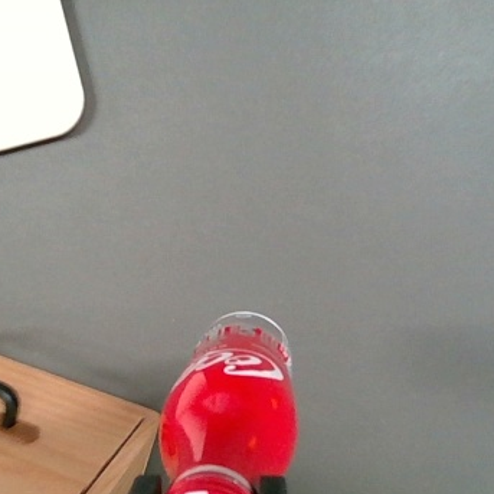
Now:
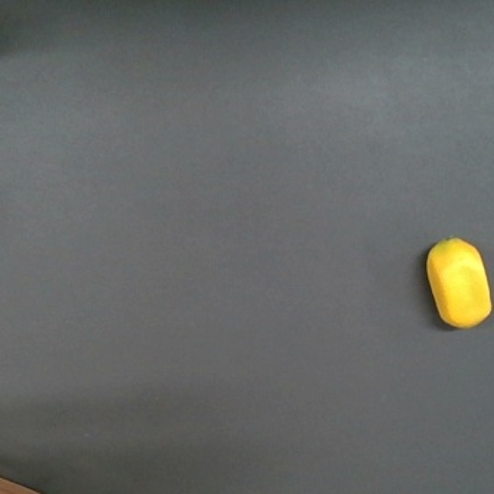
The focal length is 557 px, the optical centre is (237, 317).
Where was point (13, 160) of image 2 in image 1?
[125, 45]
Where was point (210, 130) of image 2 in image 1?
out of view
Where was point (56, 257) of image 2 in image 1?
[172, 150]
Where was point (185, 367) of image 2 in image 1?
[311, 265]
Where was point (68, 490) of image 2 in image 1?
hidden
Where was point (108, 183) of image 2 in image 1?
[228, 65]
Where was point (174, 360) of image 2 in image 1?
[300, 258]
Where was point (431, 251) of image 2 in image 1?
out of view
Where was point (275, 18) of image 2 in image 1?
out of view
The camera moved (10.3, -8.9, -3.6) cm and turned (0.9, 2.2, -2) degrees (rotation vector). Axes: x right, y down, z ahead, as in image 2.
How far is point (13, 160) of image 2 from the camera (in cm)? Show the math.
In image 1: (125, 45)
Lens distortion: small
Without the rotation = (125, 45) rotated by (-0.9, -2.2, 2) degrees = (113, 49)
Shift in y = 49 - 160 = -111 px
Pixels from centre = 49 - 317 = -268 px
Depth = (focal length * move down - pixels from centre * move ahead) / shift = (557 * (-8.9) - (-268) * (-3.6)) / (-111) = (-4957.3 - 964.8) / (-111) = -5922.1 / (-111) = 53.4 cm
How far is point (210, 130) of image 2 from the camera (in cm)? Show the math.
In image 1: out of view, so can't triangulate
Estimated depth ~ 51.4 cm
